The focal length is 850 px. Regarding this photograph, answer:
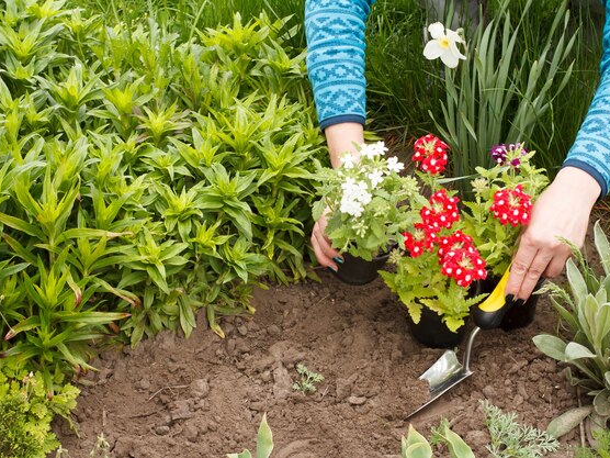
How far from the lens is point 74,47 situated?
301cm

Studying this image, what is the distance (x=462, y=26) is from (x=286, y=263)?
1024 millimetres

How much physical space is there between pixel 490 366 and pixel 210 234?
2.93 ft

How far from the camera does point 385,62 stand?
10.1 feet

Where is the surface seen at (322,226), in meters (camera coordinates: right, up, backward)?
(0.05, 0.01, -2.34)

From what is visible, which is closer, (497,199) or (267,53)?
(497,199)

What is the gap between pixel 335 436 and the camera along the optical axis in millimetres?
2233

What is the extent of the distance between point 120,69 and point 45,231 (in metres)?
0.86

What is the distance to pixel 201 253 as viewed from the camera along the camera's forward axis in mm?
2464

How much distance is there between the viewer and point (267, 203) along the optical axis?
2.62 m

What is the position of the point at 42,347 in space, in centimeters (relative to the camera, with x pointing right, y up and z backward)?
(-69, -31, -224)

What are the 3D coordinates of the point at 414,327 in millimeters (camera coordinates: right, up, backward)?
(323, -292, -2507)

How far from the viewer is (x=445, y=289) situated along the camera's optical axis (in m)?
2.39

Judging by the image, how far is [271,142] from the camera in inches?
105

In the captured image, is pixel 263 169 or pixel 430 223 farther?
pixel 263 169

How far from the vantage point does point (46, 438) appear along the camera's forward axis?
84.6 inches

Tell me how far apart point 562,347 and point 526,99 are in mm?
755

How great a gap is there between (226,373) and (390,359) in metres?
0.47

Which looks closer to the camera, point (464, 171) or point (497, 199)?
point (497, 199)

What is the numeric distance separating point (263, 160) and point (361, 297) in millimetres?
528

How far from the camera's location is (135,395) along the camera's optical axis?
7.75ft
